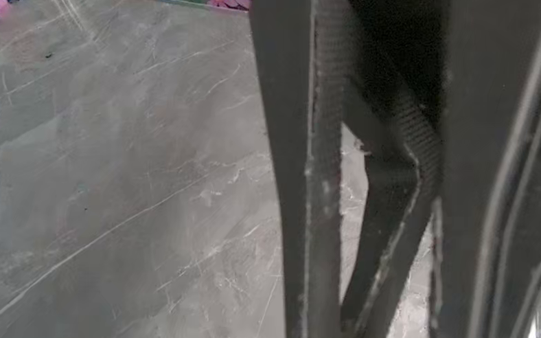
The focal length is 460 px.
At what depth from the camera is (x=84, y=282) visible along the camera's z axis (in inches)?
22.32

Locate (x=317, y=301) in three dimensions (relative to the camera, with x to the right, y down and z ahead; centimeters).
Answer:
(0.8, 2.1, 7.8)

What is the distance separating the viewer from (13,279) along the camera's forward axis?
1.917ft

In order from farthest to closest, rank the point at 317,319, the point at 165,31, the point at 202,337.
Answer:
the point at 165,31 > the point at 202,337 > the point at 317,319

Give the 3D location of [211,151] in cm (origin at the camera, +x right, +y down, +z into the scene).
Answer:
(-6.9, -2.0, 63.3)

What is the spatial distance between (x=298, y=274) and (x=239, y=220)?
49.8 cm

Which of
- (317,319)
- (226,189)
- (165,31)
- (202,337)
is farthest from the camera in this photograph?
(165,31)

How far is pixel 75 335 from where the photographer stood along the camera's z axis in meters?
0.54

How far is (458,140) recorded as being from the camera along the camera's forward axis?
0.07 meters

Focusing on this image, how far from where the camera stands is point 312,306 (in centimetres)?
7.8

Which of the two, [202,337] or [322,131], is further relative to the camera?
[202,337]

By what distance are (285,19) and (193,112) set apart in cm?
58.7

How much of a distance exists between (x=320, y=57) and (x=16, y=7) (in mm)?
861

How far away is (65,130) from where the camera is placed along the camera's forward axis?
0.68m

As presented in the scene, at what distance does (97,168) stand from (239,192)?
18.1cm

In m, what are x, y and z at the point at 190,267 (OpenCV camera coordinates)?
(-0.083, 0.105, 0.554)

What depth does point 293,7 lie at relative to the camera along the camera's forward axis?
0.09 meters

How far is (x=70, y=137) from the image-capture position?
0.68 m

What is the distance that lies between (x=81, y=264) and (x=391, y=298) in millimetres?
538

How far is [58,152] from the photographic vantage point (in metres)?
0.67

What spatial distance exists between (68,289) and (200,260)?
0.14 meters

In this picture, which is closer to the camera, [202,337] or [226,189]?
[202,337]

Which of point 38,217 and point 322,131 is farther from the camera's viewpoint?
point 38,217
